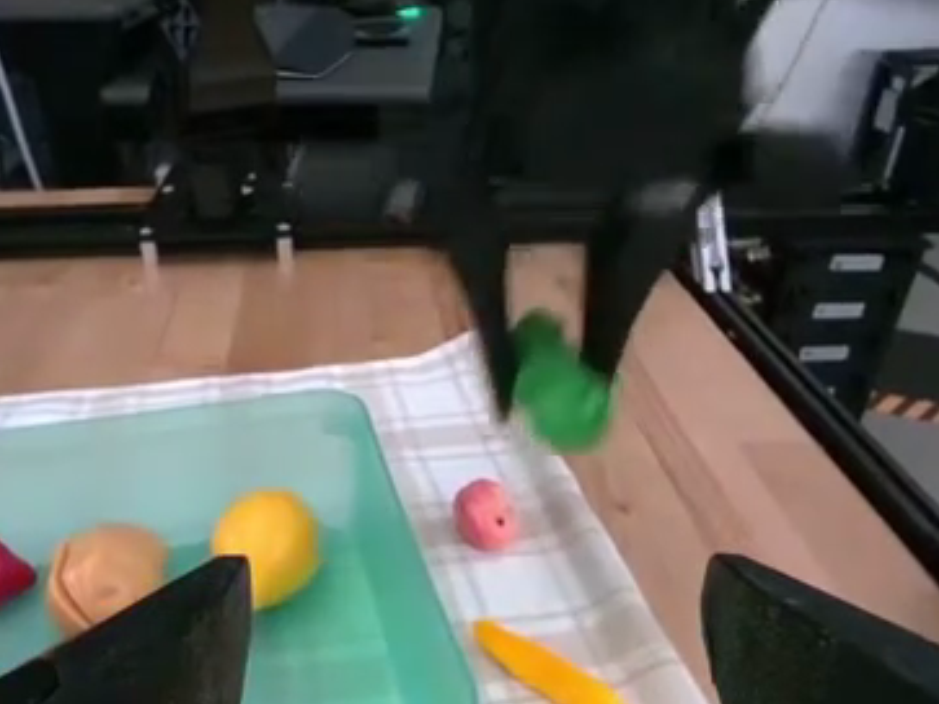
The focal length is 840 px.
Looking down the gripper's axis, the fingertips are behind the lemon located at (270,542) by 0.198 meters.
The side offset from the fingertips to the lemon located at (270,542) works out to 0.059 meters to the left.
